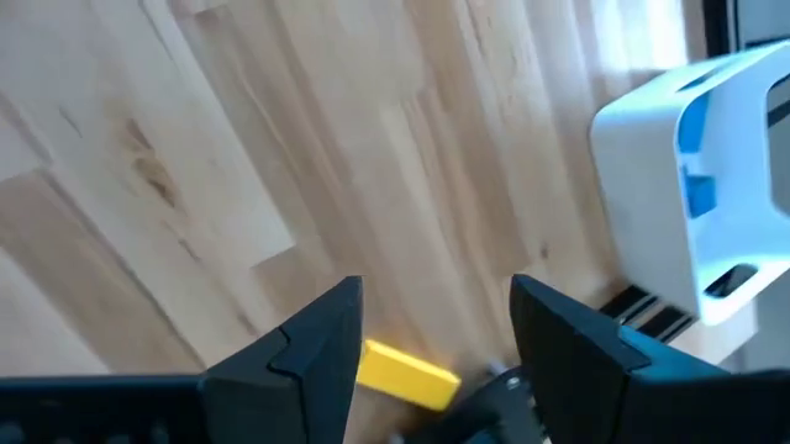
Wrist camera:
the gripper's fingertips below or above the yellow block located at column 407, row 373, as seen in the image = above
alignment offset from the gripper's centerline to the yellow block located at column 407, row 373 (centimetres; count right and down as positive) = -0.7, 16.0
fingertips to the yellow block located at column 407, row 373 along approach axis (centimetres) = 15.2
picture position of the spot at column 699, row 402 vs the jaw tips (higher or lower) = lower
